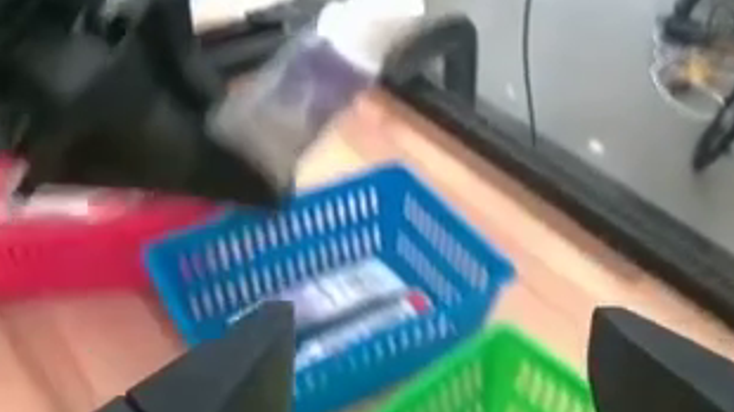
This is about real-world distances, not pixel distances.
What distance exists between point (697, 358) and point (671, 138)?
2164 mm

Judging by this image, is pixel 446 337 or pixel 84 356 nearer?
pixel 446 337

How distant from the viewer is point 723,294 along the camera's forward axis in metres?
0.408

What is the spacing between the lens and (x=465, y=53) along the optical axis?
2.065 ft

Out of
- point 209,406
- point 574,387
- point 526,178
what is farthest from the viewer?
point 526,178

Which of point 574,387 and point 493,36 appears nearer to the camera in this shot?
point 574,387

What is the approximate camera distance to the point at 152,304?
429mm

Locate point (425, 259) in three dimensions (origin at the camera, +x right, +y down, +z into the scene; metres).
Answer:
(0.032, 0.030, 0.426)

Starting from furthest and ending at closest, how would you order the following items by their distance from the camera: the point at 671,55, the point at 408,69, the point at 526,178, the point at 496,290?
the point at 671,55, the point at 408,69, the point at 526,178, the point at 496,290

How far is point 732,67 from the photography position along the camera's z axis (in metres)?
2.306

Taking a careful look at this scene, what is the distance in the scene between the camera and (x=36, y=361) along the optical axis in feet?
1.305

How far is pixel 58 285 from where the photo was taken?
0.428m

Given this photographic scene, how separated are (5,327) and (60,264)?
0.045 m

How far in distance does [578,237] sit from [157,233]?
0.250 metres

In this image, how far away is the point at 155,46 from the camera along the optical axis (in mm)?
223

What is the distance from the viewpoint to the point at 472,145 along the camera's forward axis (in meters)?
0.547

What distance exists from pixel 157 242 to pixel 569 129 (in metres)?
1.890

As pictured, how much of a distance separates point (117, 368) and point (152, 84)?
220 millimetres

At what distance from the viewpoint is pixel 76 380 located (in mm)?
388

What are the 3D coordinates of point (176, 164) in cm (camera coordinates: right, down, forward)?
(-5.7, -1.2, 22.9)

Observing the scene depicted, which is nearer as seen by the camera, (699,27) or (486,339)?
(486,339)

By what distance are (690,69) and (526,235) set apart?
2.098 metres

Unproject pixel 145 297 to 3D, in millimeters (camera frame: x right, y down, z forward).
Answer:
(-124, 51, 433)
